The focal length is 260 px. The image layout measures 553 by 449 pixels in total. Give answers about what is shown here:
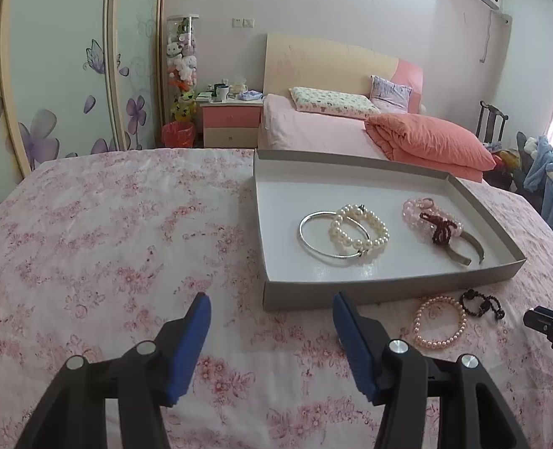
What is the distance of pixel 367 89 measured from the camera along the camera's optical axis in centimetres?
197.9

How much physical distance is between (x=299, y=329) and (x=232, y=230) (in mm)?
117

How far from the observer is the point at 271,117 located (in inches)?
61.55

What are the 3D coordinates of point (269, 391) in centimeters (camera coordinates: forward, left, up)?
(13.4, 0.4, -10.2)

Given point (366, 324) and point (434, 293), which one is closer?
point (366, 324)

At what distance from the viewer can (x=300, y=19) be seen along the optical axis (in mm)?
1624

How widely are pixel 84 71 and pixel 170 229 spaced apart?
1227 mm

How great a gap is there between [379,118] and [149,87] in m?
1.653

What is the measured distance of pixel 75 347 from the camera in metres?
0.129

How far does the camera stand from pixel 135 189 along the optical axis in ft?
0.945

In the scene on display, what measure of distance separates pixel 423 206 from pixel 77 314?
40.1cm

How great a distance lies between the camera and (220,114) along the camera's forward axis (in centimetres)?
177.7

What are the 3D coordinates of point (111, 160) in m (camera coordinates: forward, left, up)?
(0.349, 0.268, 0.107)

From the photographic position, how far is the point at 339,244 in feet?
0.797

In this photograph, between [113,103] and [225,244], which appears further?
[113,103]

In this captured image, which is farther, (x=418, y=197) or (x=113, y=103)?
(x=113, y=103)

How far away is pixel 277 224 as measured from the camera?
0.839 feet

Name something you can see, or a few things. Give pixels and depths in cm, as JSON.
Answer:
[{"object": "tray", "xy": [379, 292], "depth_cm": 18.0}]
